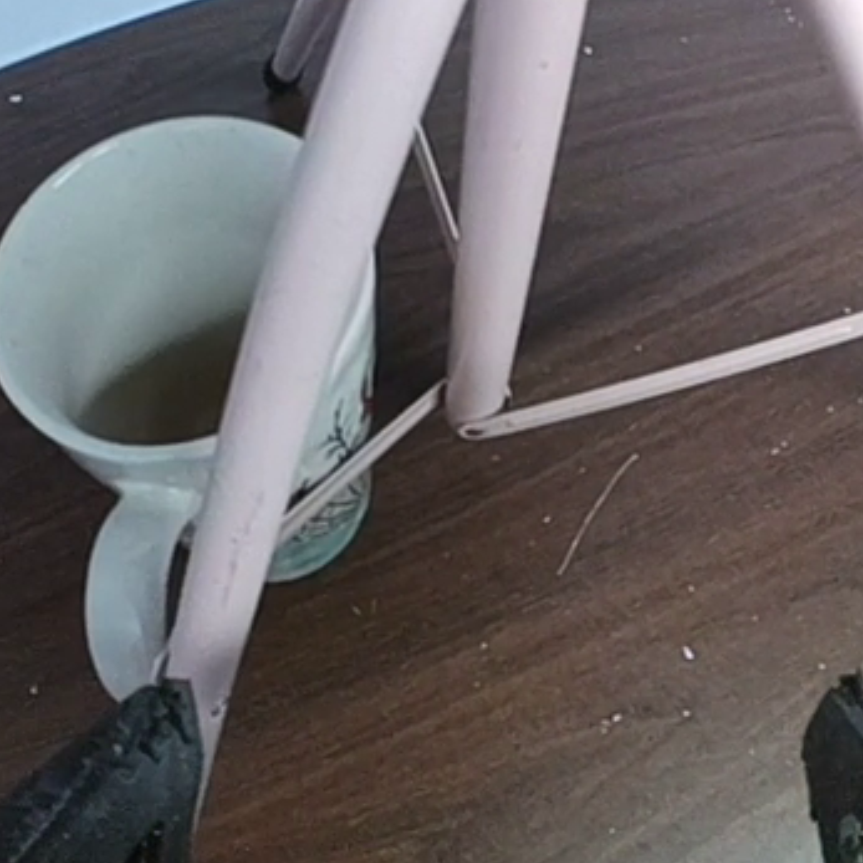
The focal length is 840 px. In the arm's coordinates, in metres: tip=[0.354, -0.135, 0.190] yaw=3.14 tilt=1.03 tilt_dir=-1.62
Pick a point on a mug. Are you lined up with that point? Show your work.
Mug: at (120, 279)
Where the gripper would land if lowered straight down: (467, 784)
Offset right in the picture ≈ -0.102 m
Offset up in the picture ≈ 0.120 m
Picture right, in the arm's axes = (cos(yaw), sin(yaw)) = (cos(3.14), sin(3.14)) = (-1.000, 0.002)
Picture up, in the arm's axes = (-sin(yaw), cos(yaw)) = (-0.002, -1.000)
Move = offset right × picture right + offset up × picture up = -0.102 × (-1.000, 0.002) + 0.120 × (-0.002, -1.000) = (0.102, -0.120) m
Goal = tip + move = (0.354, -0.135) + (0.102, -0.120) = (0.456, -0.255) m
Length of the move = √(0.102² + (-0.120)²) = 0.157 m
Lined up (within 0.02 m)? 0.157 ≥ 0.02, so no
